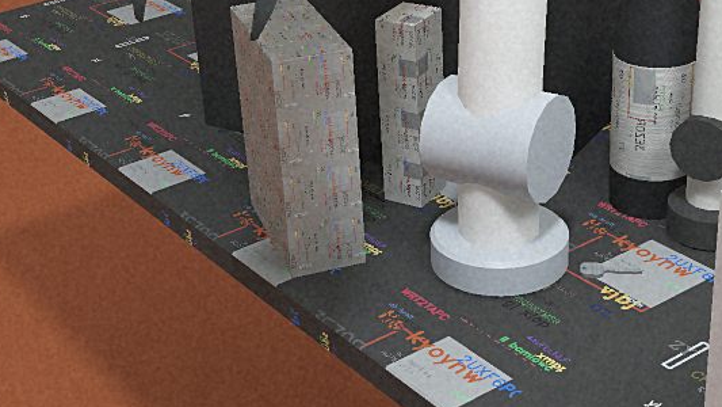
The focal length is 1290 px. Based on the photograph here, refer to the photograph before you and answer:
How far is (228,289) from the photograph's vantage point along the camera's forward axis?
7.528 feet

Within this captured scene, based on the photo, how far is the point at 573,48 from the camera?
1.255 metres

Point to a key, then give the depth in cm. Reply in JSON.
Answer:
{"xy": [600, 270], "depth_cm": 111.5}

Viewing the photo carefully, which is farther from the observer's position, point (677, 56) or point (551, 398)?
point (677, 56)

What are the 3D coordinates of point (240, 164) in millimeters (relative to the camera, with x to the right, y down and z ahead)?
(-126, -40, 1344)

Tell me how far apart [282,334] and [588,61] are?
3.292 feet

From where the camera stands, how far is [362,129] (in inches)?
52.00

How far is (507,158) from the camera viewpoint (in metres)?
1.032

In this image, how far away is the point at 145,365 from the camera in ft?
6.892

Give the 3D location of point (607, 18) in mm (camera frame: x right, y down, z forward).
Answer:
(250, -188, 1316)

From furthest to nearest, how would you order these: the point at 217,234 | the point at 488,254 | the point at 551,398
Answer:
1. the point at 217,234
2. the point at 488,254
3. the point at 551,398

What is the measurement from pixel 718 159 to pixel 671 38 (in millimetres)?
111

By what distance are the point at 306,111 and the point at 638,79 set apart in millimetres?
297

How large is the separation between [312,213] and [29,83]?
615mm

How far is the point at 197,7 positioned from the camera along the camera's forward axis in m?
1.369

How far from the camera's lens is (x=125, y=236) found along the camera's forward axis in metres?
2.486

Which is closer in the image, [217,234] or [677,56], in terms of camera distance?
[677,56]

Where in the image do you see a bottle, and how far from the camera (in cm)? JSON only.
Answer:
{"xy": [653, 63], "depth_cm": 112.3}

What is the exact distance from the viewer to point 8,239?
2503 mm
